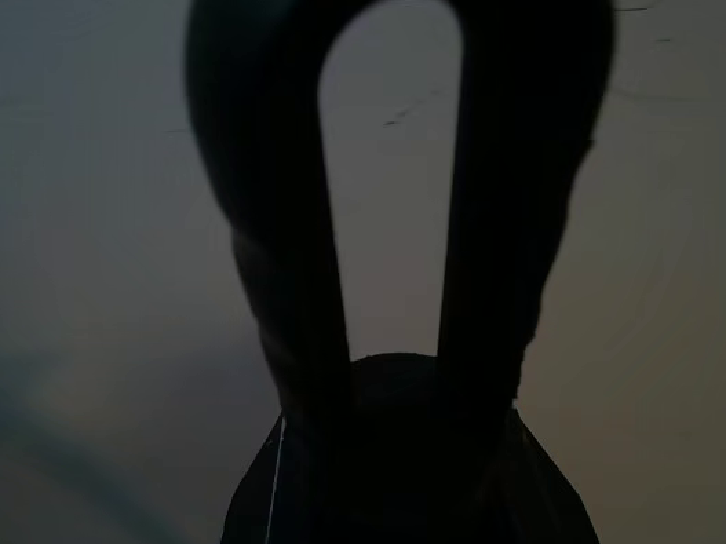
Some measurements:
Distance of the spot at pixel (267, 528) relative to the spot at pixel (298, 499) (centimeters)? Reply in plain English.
The spot at pixel (267, 528) lies at a distance from the spot at pixel (298, 499) of about 0.6cm.

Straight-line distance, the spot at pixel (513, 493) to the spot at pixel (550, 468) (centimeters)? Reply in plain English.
The spot at pixel (513, 493) and the spot at pixel (550, 468) sit about 1.0cm from each other.

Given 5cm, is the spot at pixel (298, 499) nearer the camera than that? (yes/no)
no

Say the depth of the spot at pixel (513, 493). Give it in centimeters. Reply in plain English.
The camera depth at the spot at pixel (513, 493) is 7.1cm.

